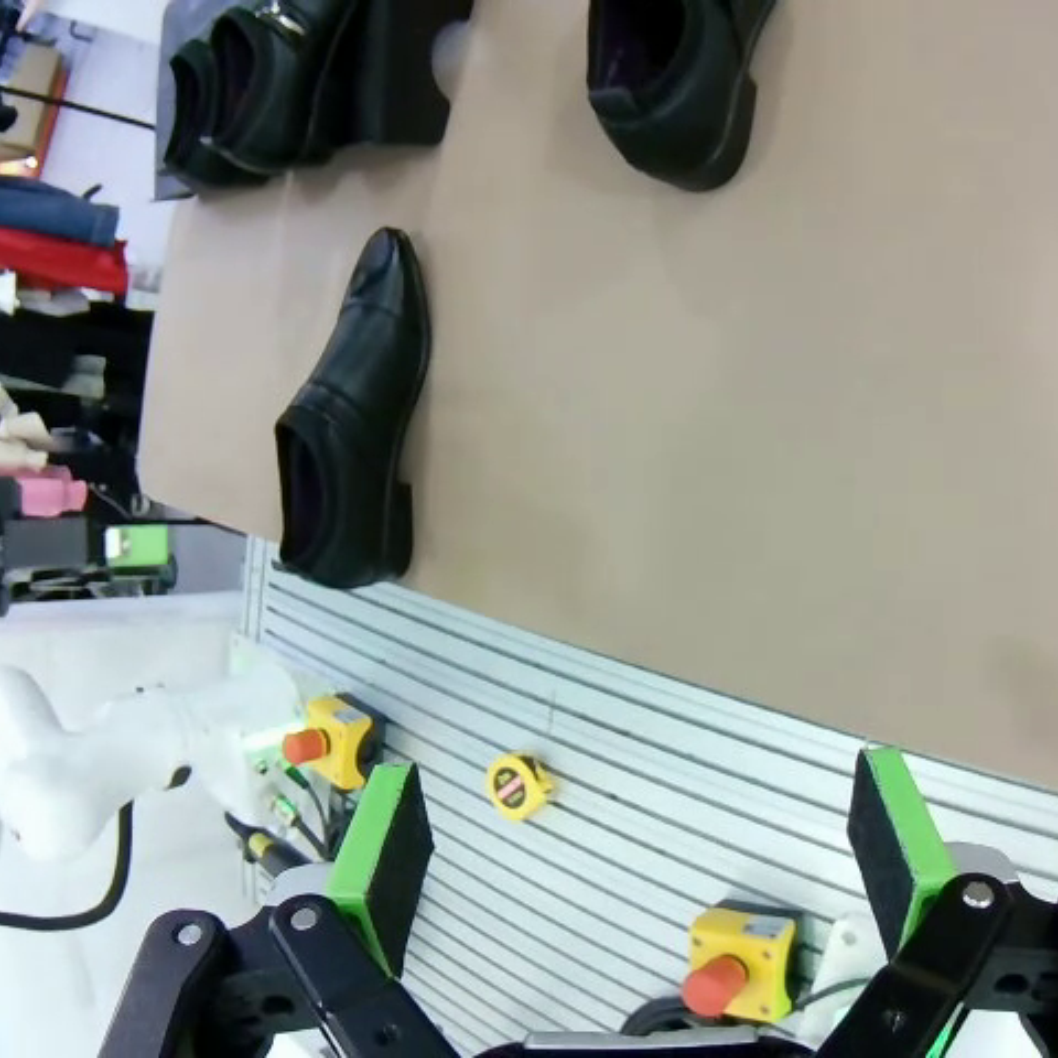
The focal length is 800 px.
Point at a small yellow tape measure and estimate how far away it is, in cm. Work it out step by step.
Location: (521, 783)
Edge pixels: (501, 759), (534, 809)
Size in the image = sqrt((534 - 501)^2 + (809 - 759)^2) = 60 px
Physical size ≈ 5.4 cm
Distance = focal length * physical size / size in the image = 800 * 5.4 / 60 = 72.0 cm
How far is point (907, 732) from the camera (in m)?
0.394
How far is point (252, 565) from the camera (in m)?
0.968
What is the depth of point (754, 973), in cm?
52.5
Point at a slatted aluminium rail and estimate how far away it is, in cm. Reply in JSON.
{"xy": [702, 799], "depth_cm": 61.7}
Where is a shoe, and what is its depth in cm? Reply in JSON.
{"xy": [673, 93], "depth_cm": 36.9}
